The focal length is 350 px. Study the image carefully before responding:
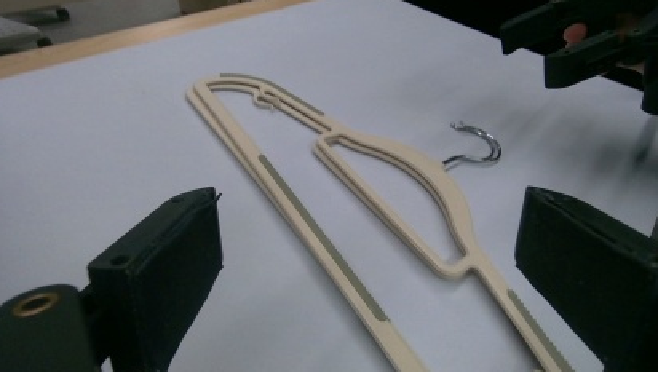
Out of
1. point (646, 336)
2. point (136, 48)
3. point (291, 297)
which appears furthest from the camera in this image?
point (136, 48)

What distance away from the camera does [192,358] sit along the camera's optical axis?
0.17 m

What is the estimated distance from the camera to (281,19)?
0.48 meters

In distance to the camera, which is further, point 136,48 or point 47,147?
point 136,48

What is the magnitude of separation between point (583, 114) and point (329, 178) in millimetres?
300

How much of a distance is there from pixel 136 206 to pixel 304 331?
14.4cm

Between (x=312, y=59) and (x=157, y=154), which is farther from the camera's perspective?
(x=312, y=59)

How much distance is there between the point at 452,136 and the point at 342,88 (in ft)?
0.41

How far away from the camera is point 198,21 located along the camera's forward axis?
19.55 inches

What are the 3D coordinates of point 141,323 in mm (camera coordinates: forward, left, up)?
(62, 34, -25)

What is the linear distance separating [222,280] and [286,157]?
0.377 feet

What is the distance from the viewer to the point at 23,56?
0.39 metres

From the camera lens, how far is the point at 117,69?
0.36 m

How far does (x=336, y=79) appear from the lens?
0.38 m

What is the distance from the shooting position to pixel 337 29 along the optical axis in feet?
1.54

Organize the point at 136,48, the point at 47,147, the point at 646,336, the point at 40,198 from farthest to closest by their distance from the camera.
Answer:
the point at 136,48
the point at 47,147
the point at 40,198
the point at 646,336

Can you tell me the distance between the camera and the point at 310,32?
45.4 cm

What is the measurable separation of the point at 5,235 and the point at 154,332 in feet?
0.73

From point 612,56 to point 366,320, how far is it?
0.22m

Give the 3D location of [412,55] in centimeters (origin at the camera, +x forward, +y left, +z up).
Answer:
(43.5, -10.6, 16.6)

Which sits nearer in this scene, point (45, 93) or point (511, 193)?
point (511, 193)

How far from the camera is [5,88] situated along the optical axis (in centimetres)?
31.7

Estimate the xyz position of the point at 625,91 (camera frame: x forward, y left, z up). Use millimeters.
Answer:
(410, -357, 114)
